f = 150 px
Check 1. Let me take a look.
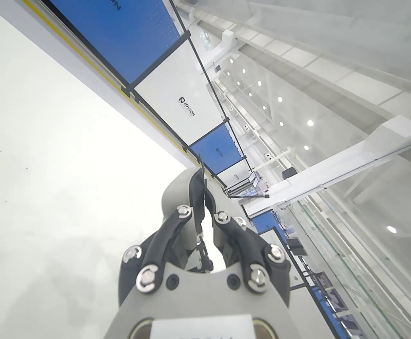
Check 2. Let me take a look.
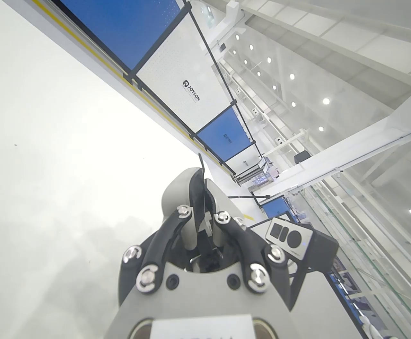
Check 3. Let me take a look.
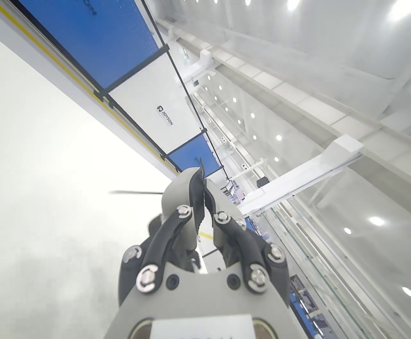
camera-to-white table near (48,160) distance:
0.24 meters.
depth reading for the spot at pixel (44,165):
0.23 meters.
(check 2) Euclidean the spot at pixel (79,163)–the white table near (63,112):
0.10 meters.
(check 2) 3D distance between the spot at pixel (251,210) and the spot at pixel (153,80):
3.09 meters.
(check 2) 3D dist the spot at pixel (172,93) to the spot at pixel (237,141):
1.62 meters.
